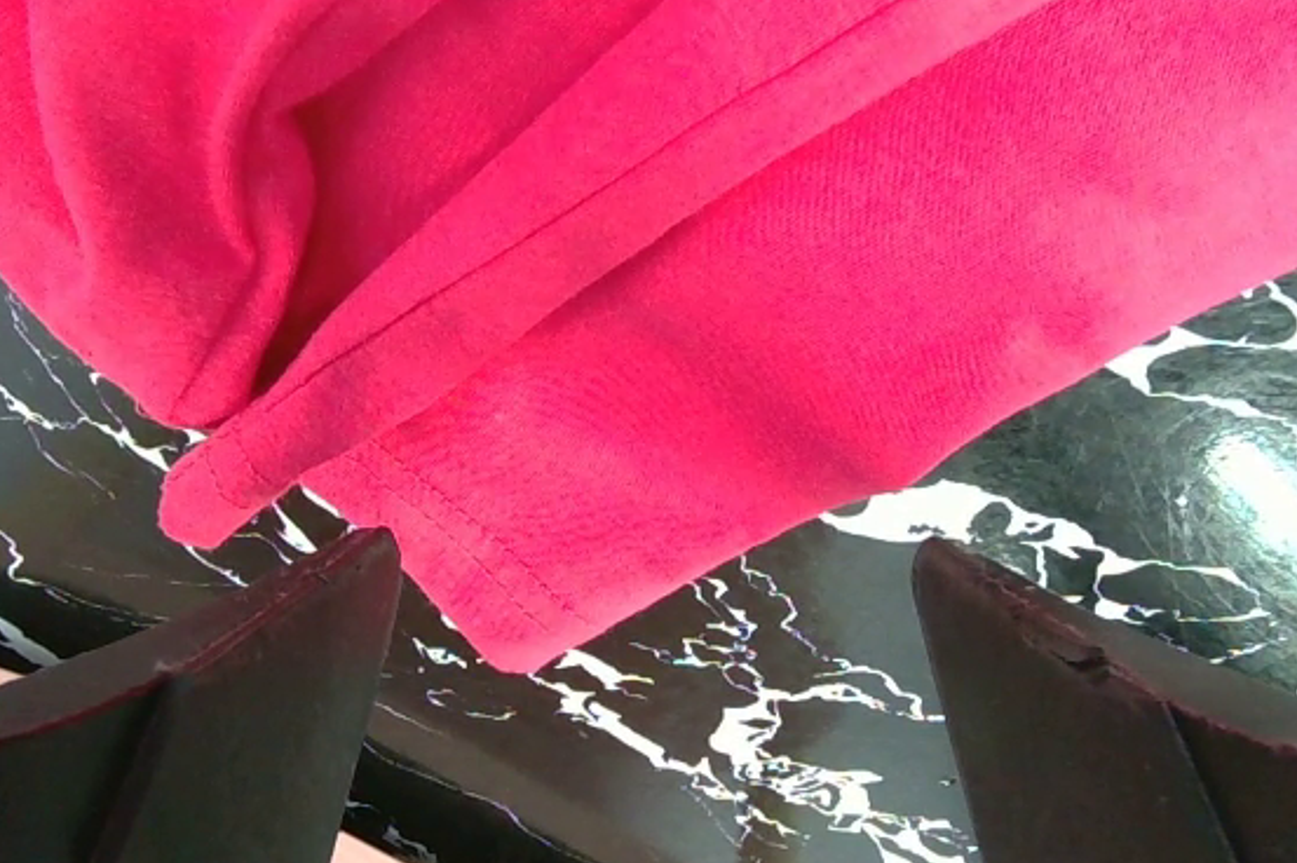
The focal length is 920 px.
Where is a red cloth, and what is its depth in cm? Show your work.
Location: (599, 223)
Edge pixels: (1, 269), (1284, 269)
Apparent span = 1284 - 1 = 1283 px
Real span ≈ 18.6 cm
Distance from the camera = focal length × real span / apparent span = 920 × 18.6 / 1283 = 13.3 cm
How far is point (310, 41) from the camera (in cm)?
11.6
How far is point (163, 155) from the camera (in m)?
0.126
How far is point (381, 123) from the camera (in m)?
0.135
